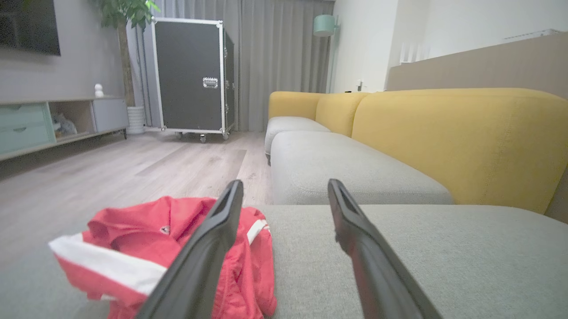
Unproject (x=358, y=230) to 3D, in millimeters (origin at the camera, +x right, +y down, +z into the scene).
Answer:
(25, 21, 74)

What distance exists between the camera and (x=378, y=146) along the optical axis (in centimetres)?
126.3

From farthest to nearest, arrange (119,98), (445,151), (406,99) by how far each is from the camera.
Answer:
(119,98) > (406,99) > (445,151)

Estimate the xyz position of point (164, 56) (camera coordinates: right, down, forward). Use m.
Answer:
(-1.252, -1.194, 2.228)

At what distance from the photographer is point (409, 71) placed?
1508 mm

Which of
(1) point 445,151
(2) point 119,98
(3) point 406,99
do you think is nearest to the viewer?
(1) point 445,151

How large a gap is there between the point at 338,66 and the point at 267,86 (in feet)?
3.707

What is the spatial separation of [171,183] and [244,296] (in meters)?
1.418

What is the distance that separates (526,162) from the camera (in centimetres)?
60.6

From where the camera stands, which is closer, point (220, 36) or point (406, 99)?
point (406, 99)

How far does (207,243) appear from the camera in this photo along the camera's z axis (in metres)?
0.070

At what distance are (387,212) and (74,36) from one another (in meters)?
3.185

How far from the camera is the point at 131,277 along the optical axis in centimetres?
16.1

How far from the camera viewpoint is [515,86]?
0.820 meters

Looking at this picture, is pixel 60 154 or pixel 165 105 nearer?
pixel 60 154

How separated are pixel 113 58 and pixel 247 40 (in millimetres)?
1800

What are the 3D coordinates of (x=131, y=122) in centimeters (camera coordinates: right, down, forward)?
(-194.5, -59.5, 271.2)

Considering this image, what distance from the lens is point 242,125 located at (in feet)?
11.799

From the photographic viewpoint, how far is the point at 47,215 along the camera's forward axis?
0.970m

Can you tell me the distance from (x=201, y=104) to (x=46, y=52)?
1.344 metres

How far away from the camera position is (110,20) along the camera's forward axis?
2.431 metres

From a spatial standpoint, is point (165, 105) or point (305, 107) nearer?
point (165, 105)
